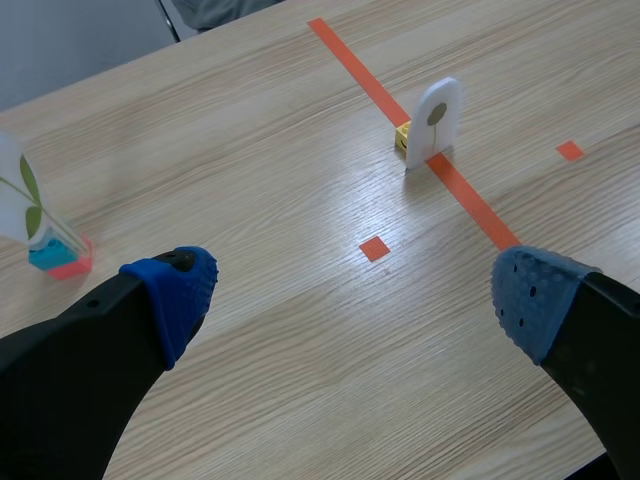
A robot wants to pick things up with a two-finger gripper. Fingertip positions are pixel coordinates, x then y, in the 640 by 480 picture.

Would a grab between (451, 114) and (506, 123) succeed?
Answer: No

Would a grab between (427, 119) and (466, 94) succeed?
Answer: No

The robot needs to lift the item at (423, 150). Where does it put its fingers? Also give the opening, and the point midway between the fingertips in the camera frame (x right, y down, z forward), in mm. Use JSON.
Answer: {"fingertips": [[393, 131], [475, 98]], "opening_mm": 80, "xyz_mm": [96, -116, 339]}

